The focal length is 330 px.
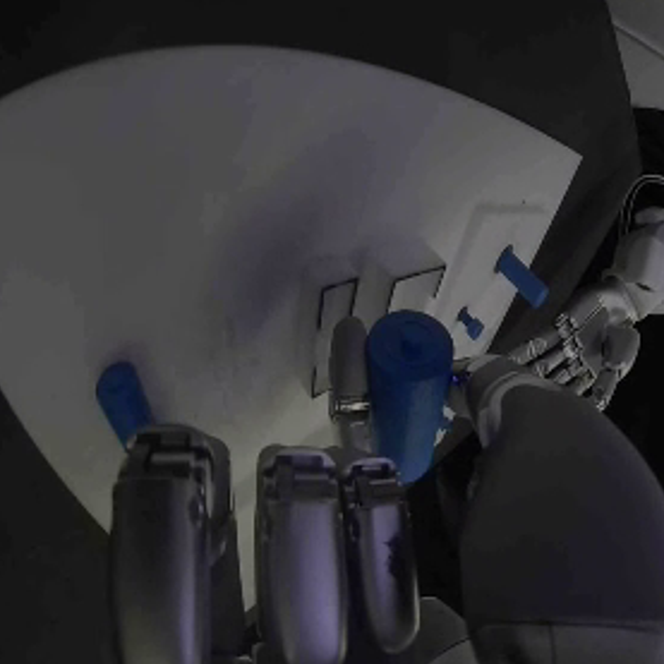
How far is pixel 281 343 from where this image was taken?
144mm

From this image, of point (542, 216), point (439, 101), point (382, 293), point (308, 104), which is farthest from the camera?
point (542, 216)

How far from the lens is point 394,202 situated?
0.140 metres

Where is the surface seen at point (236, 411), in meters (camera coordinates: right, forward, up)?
(-0.045, 0.147, -0.027)

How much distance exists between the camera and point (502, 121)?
148 mm

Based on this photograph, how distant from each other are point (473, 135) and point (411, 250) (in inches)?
2.26

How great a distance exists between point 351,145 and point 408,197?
4.2 cm

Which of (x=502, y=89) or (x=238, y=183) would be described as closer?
(x=238, y=183)

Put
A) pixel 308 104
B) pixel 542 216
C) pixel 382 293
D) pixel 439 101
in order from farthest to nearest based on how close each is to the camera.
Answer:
pixel 542 216 → pixel 382 293 → pixel 439 101 → pixel 308 104

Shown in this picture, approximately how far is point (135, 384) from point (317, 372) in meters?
0.085

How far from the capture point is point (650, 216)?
267 mm

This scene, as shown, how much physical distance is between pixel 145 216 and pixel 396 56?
89mm

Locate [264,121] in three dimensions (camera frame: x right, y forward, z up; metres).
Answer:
(-0.022, 0.092, 0.050)

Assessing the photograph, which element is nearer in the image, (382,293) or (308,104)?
(308,104)

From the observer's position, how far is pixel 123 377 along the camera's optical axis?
0.308 ft

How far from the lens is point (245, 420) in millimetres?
154

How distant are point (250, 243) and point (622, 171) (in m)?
0.545

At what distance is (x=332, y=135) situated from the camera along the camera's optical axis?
0.349 ft

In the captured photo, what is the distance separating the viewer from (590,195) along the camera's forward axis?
1.010ft

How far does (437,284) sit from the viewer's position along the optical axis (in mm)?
171

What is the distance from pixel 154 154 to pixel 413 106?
0.091m

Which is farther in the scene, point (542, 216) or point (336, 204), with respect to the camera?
point (542, 216)

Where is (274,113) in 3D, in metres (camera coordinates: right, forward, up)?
(-0.019, 0.092, 0.052)
